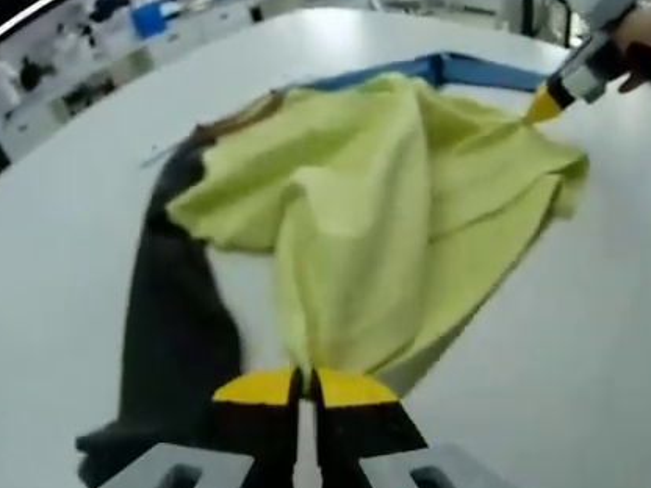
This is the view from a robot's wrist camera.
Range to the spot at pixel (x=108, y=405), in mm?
Somewhere near 167mm.
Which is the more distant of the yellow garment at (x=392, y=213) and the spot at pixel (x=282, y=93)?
That would be the spot at pixel (x=282, y=93).
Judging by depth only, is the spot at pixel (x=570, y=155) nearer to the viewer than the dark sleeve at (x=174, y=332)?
no
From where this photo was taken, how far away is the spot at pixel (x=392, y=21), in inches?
Looks like 25.7in.
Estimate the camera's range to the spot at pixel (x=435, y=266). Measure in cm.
Depth: 20.0cm.
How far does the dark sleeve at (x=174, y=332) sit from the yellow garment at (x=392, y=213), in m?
My estimate is 0.151m.
